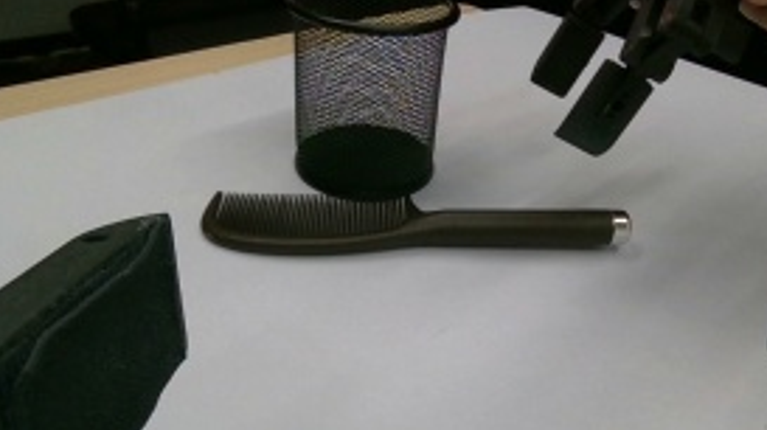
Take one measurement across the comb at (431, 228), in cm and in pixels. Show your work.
Real size ≈ 21.6 cm
Edges: (203, 222), (627, 234)
Size in pixels = √((627 − 203)² + (234 − 222)²) = 424 px
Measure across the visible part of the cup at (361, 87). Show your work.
Real size ≈ 7.5 cm
Edges: (296, 87), (439, 87)
Size in pixels = 439 − 296 = 143 px
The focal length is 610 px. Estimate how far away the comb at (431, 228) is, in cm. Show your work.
Distance = focal length × real size / size in pixels = 610 × 21.6 / 424 = 31.1 cm
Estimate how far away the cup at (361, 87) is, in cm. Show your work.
Distance = focal length × real size / size in pixels = 610 × 7.5 / 143 = 32.0 cm
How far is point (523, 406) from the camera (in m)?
0.240
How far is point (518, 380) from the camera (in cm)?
25.0
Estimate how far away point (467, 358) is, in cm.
25.7
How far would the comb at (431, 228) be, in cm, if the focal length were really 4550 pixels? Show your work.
Distance = focal length × real size / size in pixels = 4550 × 21.6 / 424 = 231.8 cm
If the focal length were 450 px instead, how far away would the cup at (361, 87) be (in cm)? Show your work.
Distance = focal length × real size / size in pixels = 450 × 7.5 / 143 = 23.6 cm
